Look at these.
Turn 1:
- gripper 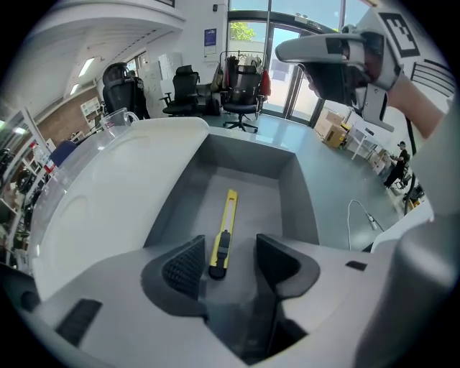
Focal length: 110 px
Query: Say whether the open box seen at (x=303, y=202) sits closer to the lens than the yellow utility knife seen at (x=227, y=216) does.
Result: yes
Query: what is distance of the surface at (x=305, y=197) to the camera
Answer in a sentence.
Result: In this image, the depth of the surface at (x=305, y=197) is roughly 9 cm.
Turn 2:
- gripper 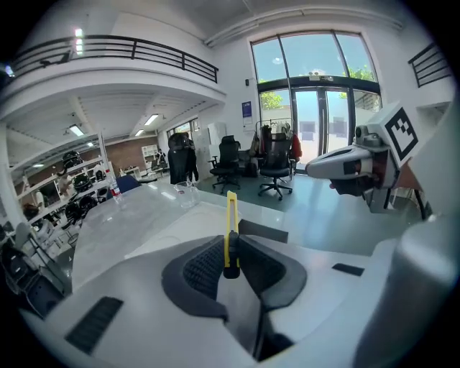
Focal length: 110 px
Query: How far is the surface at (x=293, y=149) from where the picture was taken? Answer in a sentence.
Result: Measured from the camera, the surface at (x=293, y=149) is 245 cm away.
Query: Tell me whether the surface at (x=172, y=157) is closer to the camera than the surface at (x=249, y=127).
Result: yes
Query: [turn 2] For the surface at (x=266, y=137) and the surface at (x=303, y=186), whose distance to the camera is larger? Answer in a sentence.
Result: In terms of distance to the camera, between the surface at (x=266, y=137) and the surface at (x=303, y=186) the larger belongs to the surface at (x=266, y=137).
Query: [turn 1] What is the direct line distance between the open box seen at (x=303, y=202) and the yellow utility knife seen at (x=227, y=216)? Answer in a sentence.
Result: In the real scene, the open box seen at (x=303, y=202) and the yellow utility knife seen at (x=227, y=216) are separated by 8 cm, point to point.
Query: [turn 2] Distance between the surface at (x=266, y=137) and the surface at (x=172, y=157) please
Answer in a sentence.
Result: In the real scene, the surface at (x=266, y=137) and the surface at (x=172, y=157) are separated by 240 cm, point to point.
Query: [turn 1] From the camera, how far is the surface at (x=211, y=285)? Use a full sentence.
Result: The distance between the camera and the surface at (x=211, y=285) comes out to 8 cm.
